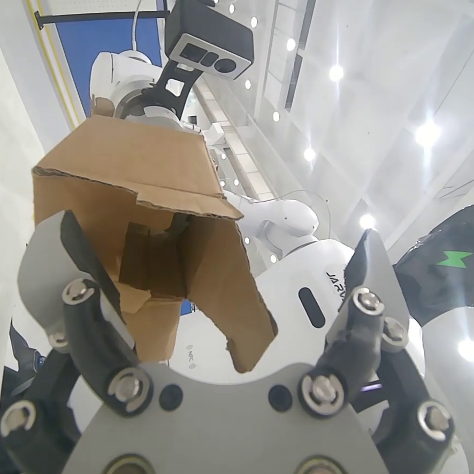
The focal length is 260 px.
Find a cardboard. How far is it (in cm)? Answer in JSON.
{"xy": [143, 192], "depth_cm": 10.9}
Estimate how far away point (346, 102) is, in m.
4.32
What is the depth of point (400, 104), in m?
3.61
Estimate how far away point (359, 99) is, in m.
4.12
